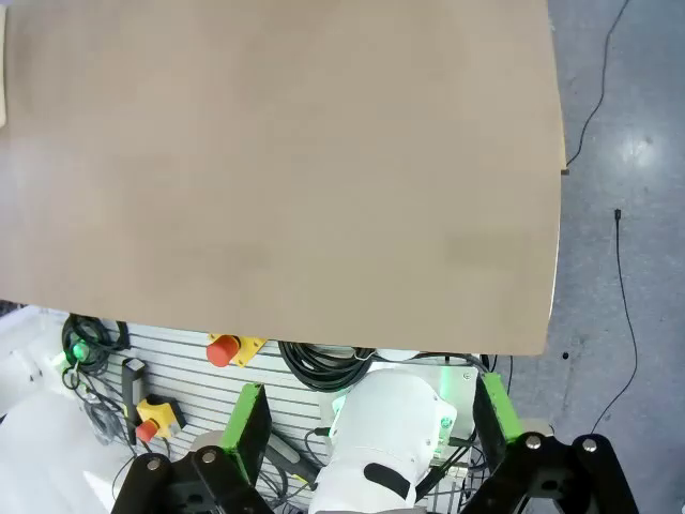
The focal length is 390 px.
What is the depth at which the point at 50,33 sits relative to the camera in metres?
0.397

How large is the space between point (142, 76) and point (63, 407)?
192.0 centimetres

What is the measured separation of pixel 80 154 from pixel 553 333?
1.385 metres

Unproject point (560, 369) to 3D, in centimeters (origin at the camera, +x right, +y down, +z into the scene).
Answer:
(80.5, 38.3, 121.0)

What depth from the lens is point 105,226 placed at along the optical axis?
1.540ft

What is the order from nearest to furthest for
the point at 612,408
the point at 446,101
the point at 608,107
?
the point at 446,101 < the point at 608,107 < the point at 612,408

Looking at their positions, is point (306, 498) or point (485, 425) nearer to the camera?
point (485, 425)

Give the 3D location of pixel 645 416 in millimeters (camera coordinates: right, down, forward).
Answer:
(1271, 627, 1143)

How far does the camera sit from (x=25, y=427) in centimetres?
127.0

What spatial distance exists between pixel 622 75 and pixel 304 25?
111.7 cm

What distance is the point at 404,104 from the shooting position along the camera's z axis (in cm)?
31.6

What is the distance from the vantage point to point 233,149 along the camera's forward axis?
37.6 centimetres

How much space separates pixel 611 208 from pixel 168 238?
1218mm

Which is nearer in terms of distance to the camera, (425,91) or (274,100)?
(425,91)

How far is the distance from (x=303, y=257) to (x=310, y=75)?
0.181 m

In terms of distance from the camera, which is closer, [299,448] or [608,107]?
[299,448]

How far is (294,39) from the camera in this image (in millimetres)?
321

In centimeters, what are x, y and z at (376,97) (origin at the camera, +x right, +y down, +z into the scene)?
(3.3, -14.8, 32.1)

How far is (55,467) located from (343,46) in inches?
85.25

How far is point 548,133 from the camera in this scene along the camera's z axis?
28.8cm

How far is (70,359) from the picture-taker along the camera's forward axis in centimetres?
73.1

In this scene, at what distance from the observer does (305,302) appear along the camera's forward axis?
410 millimetres

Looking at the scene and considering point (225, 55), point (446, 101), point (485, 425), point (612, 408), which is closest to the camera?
point (485, 425)
